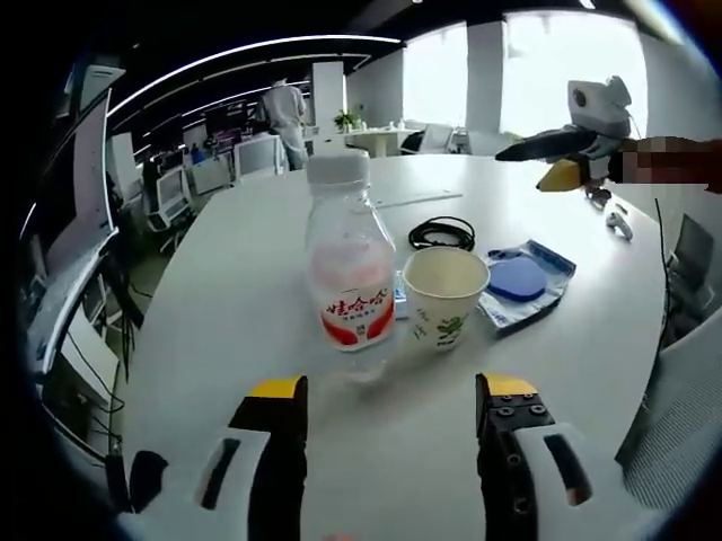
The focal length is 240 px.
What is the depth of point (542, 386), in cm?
17.4
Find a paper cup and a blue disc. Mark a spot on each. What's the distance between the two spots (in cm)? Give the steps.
Paper cup: at (445, 278), depth ≈ 20.8 cm
Blue disc: at (517, 281), depth ≈ 28.0 cm
Gap across the image ≈ 12.0 cm
Depth gap = 28.0 − 20.8 = 7.2 cm
Total distance = √(gap across the image² + depth gap²) = √(12.0² + 7.2²) = 14.0 cm
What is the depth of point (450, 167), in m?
0.849
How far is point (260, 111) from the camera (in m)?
1.768
